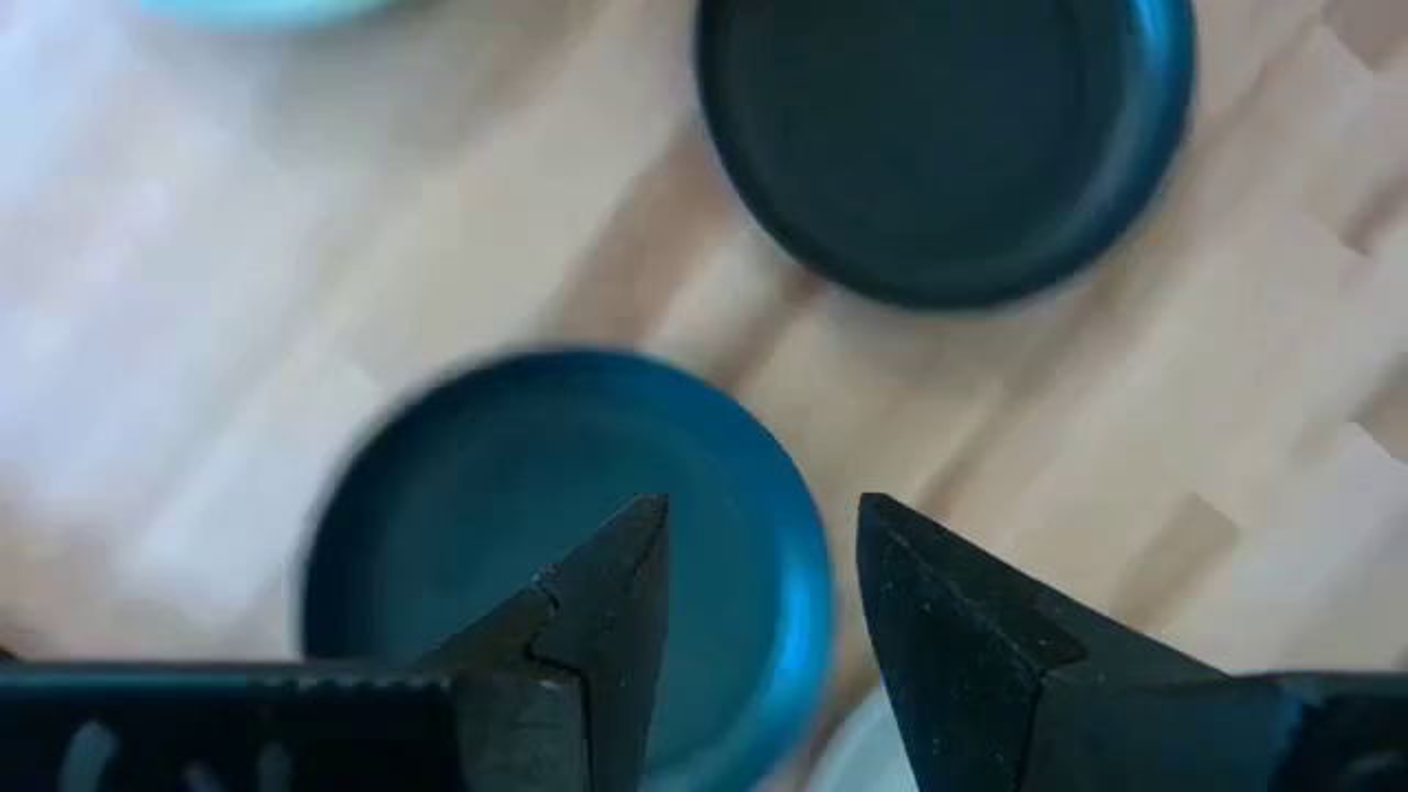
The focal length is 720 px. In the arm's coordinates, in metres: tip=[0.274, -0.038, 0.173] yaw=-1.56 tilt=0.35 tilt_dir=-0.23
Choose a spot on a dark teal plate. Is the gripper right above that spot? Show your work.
Dark teal plate: pixel (947, 133)
Going straight down, the gripper lands at: (699, 449)
Error right in the picture ≈ 0.102 m
Error up in the picture ≈ 0.129 m
Picture right, in the arm's axes = (cos(yaw), sin(yaw)) = (cos(-1.56), sin(-1.56)) = (0.011, -1.000)
Picture up, in the arm's axes = (-sin(yaw), cos(yaw)) = (1.000, 0.011)
Move = error right · picture right + error up · picture up = 0.102 · (0.011, -1.000) + 0.129 · (1.000, 0.011) = (0.130, -0.101) m
Goal = tip + move = (0.274, -0.038) + (0.130, -0.101) = (0.404, -0.139) m
Length of the move = √(0.130² + (-0.101)²) = 0.165 m
Lined up (within 0.02 m)? 0.165 ≥ 0.02, so no
